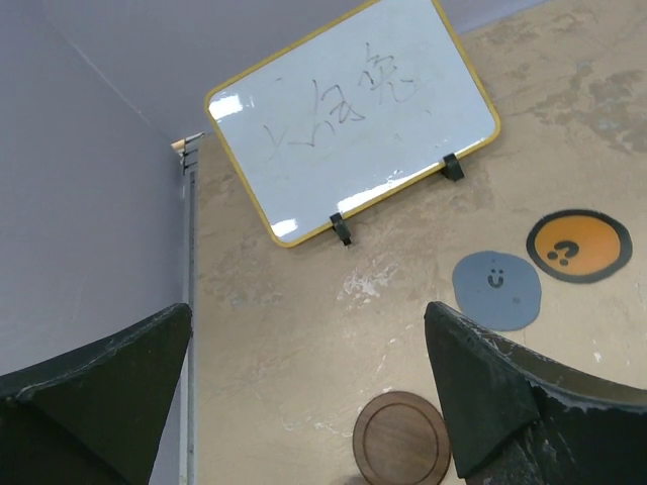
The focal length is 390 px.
The blue-grey coaster near [497, 287] lands on which side, right or left, if the image is flipped side-to-side?
=> Left
Is the horizontal gap from the black-rimmed orange coaster near [578, 245] to the right edge bigger than half the image width?
=> No
Sorting the image centre and the black-rimmed orange coaster near [578, 245] by x ascending, which comes first, the centre or the object?
=> The centre
